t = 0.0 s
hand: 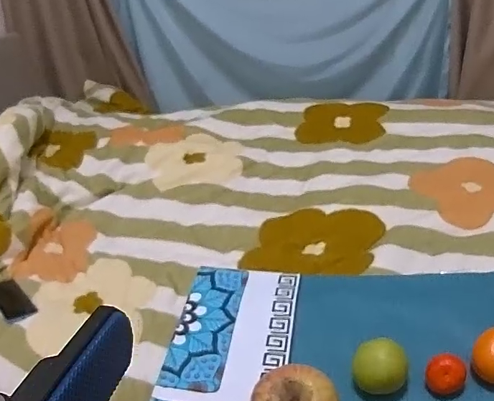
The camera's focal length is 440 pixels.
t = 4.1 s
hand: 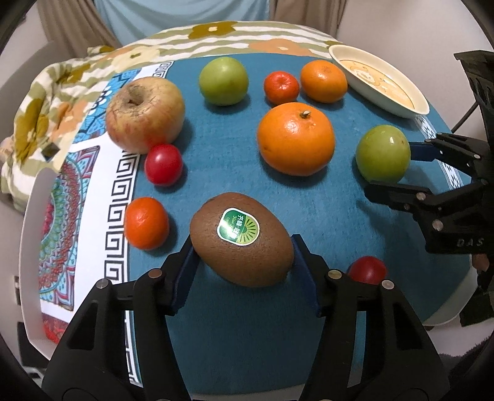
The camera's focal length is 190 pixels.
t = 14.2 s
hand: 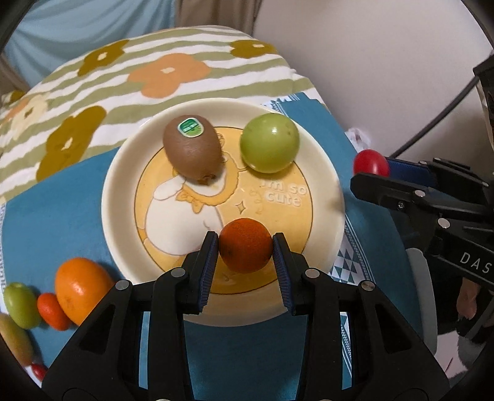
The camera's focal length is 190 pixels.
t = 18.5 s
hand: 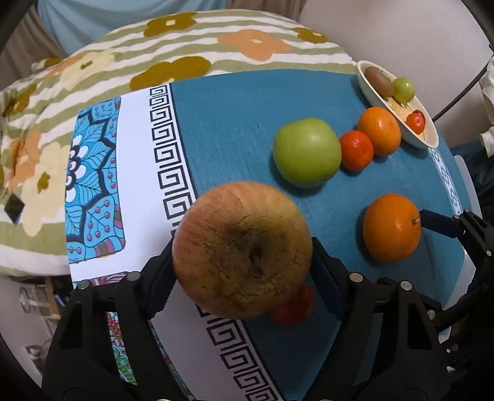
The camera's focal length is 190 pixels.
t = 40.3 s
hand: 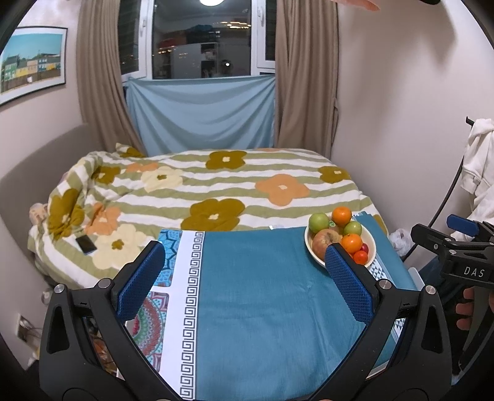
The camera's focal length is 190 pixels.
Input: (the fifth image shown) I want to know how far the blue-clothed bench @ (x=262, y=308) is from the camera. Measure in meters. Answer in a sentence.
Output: That's 0.32 m.
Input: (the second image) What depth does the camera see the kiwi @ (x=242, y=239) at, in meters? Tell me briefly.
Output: Approximately 0.09 m.
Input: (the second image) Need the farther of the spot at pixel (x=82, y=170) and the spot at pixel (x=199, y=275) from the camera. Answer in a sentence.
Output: The spot at pixel (x=82, y=170) is the farther one.
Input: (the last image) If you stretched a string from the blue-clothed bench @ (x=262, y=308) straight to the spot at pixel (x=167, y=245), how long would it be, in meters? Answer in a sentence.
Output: I get 0.28 m.
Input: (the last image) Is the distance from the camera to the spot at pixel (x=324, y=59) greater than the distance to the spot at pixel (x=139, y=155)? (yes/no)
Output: no
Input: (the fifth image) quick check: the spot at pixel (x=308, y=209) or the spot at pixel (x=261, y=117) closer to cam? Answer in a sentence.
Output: That would be the spot at pixel (x=308, y=209).
